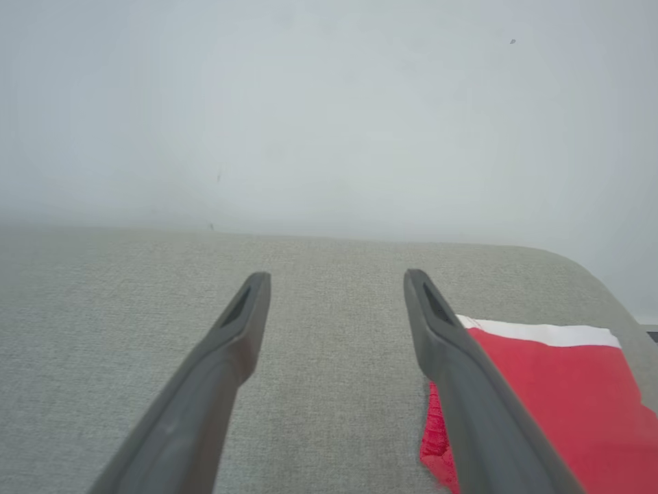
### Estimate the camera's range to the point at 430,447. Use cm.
~17.9 cm

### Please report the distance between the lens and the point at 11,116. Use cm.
~49.0 cm

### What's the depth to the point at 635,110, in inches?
~16.8 in

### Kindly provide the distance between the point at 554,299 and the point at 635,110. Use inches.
~13.0 in

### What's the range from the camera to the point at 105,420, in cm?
~19.7 cm

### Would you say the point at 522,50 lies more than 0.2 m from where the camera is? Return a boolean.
true

